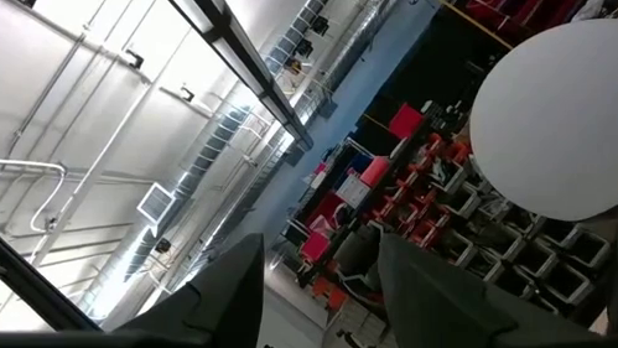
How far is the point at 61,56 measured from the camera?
2.276 m

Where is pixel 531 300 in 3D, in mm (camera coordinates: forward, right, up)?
(1945, 1050, -599)

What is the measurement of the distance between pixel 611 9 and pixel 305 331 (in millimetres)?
4557

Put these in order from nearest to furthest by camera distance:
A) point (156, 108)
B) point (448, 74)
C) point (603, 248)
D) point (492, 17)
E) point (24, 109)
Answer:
1. point (603, 248)
2. point (24, 109)
3. point (156, 108)
4. point (492, 17)
5. point (448, 74)

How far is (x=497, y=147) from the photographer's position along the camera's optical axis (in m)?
0.431

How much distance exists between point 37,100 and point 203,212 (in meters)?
2.707

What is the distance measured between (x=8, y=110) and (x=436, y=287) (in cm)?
278.3

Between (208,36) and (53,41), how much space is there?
3.084 feet

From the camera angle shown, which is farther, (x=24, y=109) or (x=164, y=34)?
(x=164, y=34)

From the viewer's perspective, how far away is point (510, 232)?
2.016m

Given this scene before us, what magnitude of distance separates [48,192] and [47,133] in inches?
23.25

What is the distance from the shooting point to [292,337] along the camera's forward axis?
524.2 cm

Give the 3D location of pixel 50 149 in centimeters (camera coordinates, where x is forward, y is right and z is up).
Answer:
(264.3, -180.2, 17.3)

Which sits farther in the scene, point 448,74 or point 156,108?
point 448,74

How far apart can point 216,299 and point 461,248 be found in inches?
85.74

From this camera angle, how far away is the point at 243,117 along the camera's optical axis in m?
4.142

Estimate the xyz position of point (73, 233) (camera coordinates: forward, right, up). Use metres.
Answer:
(3.400, -2.103, -0.530)

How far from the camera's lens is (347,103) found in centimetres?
500.4

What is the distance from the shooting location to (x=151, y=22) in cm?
272.5

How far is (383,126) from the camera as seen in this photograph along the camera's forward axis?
4.760 m

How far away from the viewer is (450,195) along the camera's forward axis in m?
2.085

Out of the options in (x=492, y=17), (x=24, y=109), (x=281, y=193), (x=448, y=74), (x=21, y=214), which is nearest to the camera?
(x=24, y=109)

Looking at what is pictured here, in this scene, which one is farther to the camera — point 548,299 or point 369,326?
point 369,326
